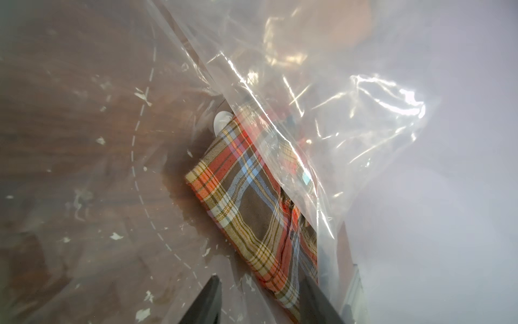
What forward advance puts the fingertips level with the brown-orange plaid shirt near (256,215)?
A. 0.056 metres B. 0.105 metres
B. 0.105 metres

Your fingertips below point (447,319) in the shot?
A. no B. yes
A. no

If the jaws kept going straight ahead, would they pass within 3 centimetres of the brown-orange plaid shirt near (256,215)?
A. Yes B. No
B. No

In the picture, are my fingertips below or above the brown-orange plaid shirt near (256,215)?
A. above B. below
B. below

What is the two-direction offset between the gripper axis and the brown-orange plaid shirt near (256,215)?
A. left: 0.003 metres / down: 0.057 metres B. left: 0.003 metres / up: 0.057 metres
A. left: 0.003 metres / down: 0.057 metres

